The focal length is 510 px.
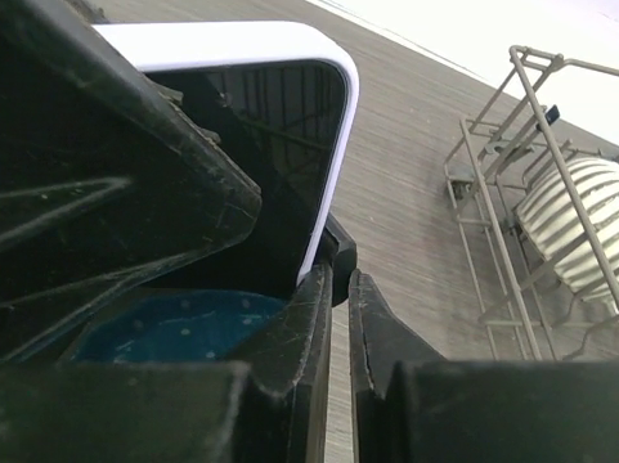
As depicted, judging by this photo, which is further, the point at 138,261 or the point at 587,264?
the point at 587,264

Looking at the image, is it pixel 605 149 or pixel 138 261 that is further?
pixel 605 149

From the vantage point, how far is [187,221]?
91mm

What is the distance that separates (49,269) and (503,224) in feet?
1.43

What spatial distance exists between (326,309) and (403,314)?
278mm

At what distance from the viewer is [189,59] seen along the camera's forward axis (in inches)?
3.17

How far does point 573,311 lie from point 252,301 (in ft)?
1.24

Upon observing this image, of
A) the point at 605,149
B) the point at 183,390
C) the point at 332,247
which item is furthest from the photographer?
the point at 605,149

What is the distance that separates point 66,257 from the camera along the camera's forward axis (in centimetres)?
7.8

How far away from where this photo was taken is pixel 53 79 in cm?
5.6

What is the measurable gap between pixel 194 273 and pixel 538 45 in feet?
1.89

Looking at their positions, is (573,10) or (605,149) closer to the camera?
(573,10)

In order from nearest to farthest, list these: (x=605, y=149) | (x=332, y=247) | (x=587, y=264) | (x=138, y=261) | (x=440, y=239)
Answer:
1. (x=138, y=261)
2. (x=332, y=247)
3. (x=587, y=264)
4. (x=440, y=239)
5. (x=605, y=149)

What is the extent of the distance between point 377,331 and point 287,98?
0.05 m

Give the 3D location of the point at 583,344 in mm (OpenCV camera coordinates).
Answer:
(230, 95, 406)

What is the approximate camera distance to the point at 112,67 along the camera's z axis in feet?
0.20

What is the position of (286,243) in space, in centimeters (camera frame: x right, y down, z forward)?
(-0.6, 0.3, 13.8)

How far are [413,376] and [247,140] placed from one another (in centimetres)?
8.0

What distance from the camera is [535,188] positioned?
367mm

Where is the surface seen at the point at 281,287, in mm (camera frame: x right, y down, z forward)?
(-8, 16, 150)

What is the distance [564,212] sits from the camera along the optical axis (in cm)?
33.5

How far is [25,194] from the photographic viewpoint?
6.5cm

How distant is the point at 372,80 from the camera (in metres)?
0.54
